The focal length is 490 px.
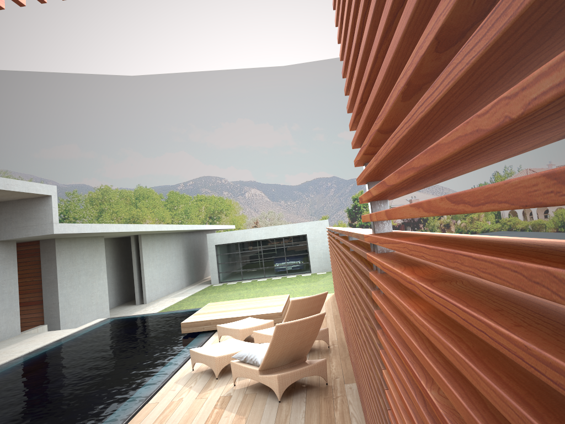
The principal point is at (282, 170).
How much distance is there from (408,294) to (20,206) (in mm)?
12228

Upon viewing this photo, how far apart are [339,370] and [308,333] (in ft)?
3.02

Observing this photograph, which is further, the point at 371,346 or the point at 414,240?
the point at 371,346

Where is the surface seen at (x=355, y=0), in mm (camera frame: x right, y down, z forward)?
(227, -532, 1524)

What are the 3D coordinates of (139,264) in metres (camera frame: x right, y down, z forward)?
(-6.34, 4.16, 21.68)

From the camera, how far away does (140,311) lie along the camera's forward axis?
60.8ft

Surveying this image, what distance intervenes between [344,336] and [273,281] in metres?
17.1

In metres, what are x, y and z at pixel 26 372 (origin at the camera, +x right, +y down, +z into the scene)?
(-4.20, 3.30, 8.01)

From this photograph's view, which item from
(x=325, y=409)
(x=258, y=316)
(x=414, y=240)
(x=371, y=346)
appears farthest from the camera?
(x=258, y=316)

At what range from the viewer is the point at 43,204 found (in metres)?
11.7

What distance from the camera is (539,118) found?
1.58 feet

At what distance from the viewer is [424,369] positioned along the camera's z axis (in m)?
1.28

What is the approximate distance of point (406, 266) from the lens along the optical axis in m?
1.43

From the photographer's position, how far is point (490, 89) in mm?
701

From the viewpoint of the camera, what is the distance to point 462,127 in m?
0.63

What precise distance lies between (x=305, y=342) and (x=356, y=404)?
96 centimetres

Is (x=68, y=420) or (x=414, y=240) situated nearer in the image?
(x=414, y=240)

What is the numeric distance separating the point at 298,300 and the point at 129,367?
115 inches

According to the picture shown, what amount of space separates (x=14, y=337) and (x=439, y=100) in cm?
1369

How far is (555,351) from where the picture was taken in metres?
0.47

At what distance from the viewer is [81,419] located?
17.7 ft

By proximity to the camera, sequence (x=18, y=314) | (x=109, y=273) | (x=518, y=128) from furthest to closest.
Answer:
(x=109, y=273), (x=18, y=314), (x=518, y=128)

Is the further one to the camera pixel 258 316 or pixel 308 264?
pixel 308 264
